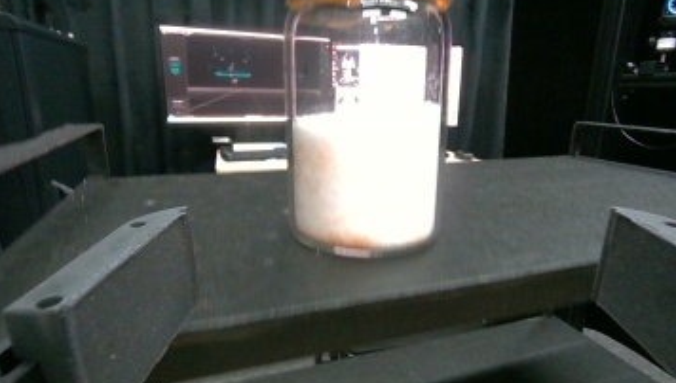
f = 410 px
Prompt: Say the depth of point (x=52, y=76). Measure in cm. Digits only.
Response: 144.7

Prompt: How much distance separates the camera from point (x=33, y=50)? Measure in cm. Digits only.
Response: 131.6

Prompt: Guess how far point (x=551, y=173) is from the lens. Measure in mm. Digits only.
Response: 316

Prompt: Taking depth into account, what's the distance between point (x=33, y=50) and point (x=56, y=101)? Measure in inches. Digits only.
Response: 7.9

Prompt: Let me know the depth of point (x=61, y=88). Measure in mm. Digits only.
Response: 1531

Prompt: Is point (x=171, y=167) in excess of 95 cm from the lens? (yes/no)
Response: yes

